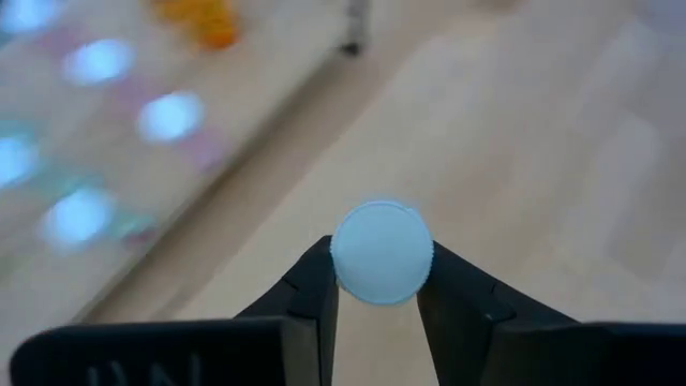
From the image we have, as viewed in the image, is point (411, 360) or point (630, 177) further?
point (630, 177)

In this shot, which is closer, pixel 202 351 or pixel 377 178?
pixel 202 351

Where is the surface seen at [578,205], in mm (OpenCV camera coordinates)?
(206, 8, 306)

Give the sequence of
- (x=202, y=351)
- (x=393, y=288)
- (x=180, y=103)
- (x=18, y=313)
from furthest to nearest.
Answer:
1. (x=18, y=313)
2. (x=180, y=103)
3. (x=393, y=288)
4. (x=202, y=351)

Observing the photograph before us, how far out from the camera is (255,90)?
0.883 feet

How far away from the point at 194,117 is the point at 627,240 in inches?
14.13

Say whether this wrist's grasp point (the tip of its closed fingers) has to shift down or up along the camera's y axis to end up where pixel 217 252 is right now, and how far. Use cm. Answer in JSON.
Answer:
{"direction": "down", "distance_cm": 2.7}

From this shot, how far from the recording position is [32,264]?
233mm

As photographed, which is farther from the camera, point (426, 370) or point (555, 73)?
point (555, 73)

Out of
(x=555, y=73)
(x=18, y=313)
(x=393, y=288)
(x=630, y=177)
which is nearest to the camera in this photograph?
(x=393, y=288)

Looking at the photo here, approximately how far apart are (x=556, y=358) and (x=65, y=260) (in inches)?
11.45

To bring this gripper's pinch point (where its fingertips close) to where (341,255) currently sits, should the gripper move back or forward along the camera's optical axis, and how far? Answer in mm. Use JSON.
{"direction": "back", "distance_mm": 21}

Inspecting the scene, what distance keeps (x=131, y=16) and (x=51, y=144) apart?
11.8cm

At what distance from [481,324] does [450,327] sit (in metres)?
0.02

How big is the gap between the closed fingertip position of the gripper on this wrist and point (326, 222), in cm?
18.6

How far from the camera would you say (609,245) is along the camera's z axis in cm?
29.9

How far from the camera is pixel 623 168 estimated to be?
316 mm

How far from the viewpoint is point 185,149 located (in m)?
0.26

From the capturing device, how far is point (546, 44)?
13.50 inches

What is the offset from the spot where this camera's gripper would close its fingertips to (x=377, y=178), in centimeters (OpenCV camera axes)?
(1.8, -3.5, 19.5)

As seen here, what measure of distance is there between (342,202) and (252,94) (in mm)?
113

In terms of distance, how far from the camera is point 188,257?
0.28 metres

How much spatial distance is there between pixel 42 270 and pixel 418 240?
0.27 metres

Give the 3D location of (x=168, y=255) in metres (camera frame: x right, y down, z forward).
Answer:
(-0.144, 0.048, 0.281)

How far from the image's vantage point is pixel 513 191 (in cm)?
30.7

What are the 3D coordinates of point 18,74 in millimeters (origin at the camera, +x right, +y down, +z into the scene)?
(-250, -93, 263)

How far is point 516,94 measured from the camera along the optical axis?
329 millimetres
